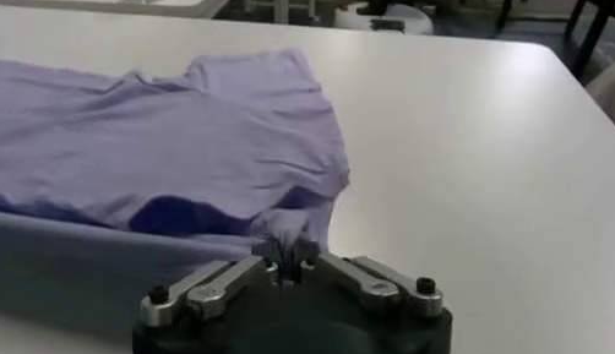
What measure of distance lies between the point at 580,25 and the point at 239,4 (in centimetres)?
255.9

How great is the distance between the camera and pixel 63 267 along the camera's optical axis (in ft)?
0.854

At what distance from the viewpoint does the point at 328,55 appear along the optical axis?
58.5cm

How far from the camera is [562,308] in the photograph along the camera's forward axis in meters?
0.272

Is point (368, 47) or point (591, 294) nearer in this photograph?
point (591, 294)

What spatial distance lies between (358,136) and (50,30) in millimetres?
556

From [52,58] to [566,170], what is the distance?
0.652m

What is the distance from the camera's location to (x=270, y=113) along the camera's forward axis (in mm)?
424

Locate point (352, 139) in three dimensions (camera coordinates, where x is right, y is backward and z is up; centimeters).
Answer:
(4.6, -42.2, 3.9)

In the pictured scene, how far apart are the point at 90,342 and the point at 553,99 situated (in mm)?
537

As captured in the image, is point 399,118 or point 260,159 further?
point 399,118

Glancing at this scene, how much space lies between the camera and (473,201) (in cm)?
35.2

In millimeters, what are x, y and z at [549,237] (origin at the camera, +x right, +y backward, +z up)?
(190, -322, -47)

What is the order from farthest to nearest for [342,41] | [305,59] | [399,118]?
[342,41] > [305,59] > [399,118]

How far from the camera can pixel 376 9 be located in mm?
2326

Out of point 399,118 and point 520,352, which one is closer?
point 520,352

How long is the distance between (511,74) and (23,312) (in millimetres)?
590

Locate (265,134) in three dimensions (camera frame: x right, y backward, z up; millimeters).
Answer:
(-41, -389, 41)

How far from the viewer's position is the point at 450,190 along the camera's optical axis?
0.363 metres

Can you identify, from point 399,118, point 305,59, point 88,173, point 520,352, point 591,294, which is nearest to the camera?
point 520,352

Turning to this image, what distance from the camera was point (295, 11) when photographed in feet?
10.397

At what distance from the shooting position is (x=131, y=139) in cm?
38.9

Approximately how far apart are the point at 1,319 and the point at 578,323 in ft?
1.219
